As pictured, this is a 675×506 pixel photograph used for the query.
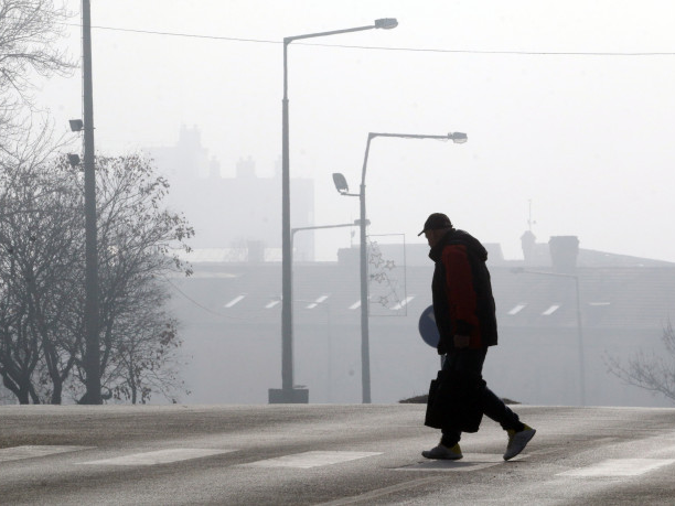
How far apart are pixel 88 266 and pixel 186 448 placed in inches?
656

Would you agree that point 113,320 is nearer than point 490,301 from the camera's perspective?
No

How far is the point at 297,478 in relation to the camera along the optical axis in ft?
29.2

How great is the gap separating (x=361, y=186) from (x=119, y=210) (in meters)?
6.24

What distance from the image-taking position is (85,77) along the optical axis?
27.9m

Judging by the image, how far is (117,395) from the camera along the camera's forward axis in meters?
37.7

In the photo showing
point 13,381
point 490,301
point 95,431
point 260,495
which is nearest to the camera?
point 260,495

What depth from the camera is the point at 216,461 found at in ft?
32.9

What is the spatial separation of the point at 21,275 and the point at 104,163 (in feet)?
19.7

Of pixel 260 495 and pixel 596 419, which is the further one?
pixel 596 419

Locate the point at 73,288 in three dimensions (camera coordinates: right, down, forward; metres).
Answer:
(-5.95, 0.80, 36.19)

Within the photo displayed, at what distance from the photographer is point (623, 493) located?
8094 millimetres

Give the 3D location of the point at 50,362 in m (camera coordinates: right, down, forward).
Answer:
(-6.50, 2.47, 36.36)

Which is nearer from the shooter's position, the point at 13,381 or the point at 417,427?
the point at 417,427

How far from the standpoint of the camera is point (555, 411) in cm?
1679

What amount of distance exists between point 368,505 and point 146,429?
227 inches

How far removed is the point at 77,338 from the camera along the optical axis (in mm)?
36724

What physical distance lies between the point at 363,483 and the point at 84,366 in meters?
29.7

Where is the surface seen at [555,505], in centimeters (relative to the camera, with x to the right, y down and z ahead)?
(103, 120, 759)

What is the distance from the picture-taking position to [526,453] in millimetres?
10581

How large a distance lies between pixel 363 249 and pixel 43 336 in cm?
928

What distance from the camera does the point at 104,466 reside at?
973 cm

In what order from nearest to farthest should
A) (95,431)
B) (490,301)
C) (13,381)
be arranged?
(490,301) → (95,431) → (13,381)
